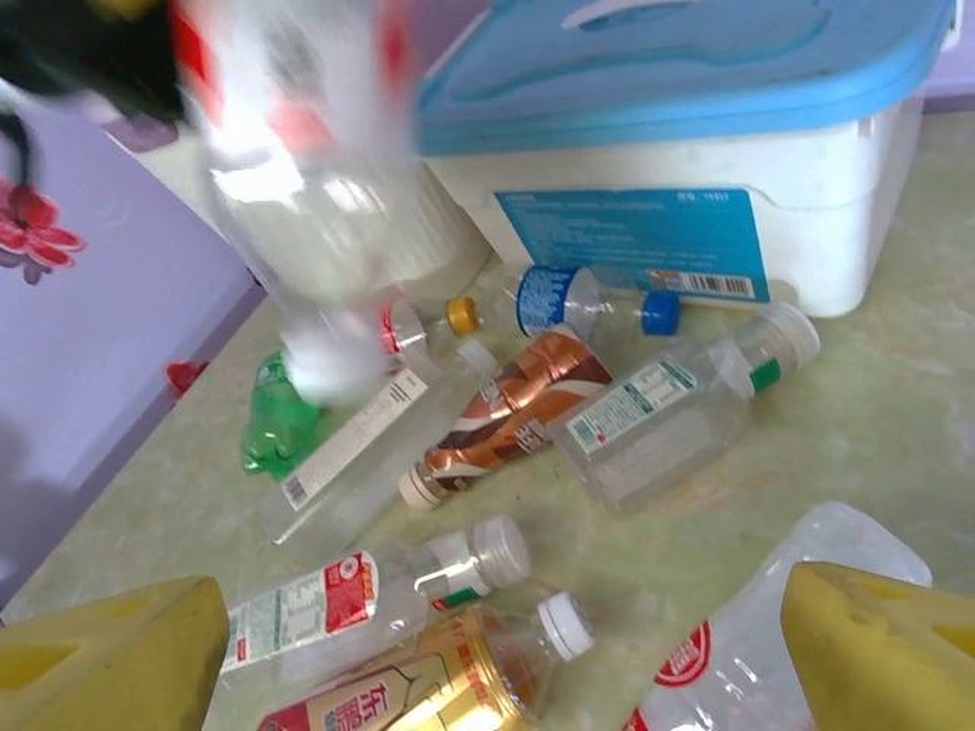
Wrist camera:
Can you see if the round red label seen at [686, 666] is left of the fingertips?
no

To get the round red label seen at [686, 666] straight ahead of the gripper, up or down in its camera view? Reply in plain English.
Shift down, then it points at the round red label seen at [686, 666].

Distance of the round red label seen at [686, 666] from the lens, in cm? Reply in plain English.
The camera is 25.3 cm from the round red label seen at [686, 666].

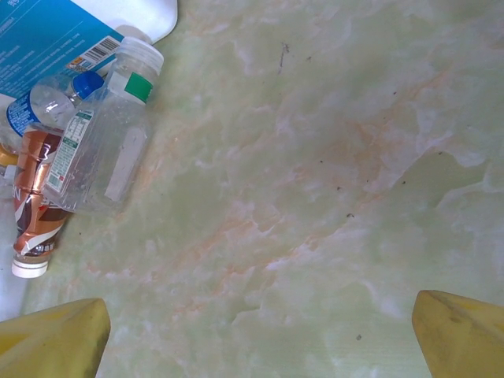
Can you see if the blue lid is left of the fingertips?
yes

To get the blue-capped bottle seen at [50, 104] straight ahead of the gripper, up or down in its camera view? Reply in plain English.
Shift up, then it points at the blue-capped bottle seen at [50, 104].

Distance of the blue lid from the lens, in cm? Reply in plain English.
The camera is 32.1 cm from the blue lid.

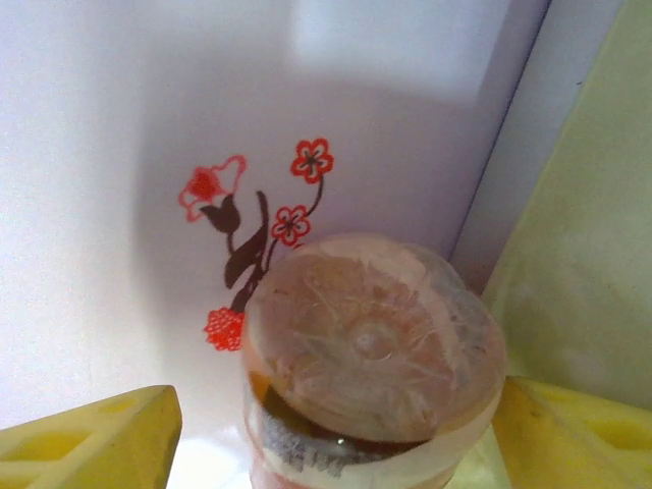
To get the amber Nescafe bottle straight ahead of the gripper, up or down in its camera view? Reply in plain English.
Shift up, then it points at the amber Nescafe bottle.

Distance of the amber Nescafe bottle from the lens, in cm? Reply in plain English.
The camera is 7.4 cm from the amber Nescafe bottle.

